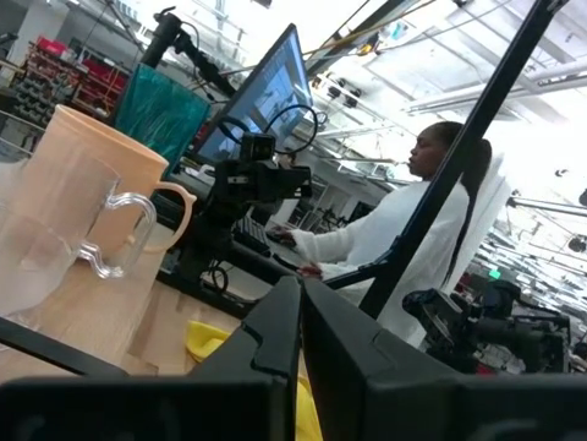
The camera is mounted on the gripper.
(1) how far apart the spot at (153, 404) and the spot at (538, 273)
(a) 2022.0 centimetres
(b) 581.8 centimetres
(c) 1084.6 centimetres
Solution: b
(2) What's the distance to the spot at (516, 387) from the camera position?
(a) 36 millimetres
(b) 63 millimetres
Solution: a
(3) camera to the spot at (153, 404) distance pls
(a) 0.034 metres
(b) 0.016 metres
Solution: a
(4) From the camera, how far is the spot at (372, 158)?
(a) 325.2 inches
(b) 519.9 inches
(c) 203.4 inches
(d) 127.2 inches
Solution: c
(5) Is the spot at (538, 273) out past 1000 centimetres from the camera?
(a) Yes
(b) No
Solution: b
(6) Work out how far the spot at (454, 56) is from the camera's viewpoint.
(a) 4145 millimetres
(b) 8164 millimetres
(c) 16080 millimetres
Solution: a
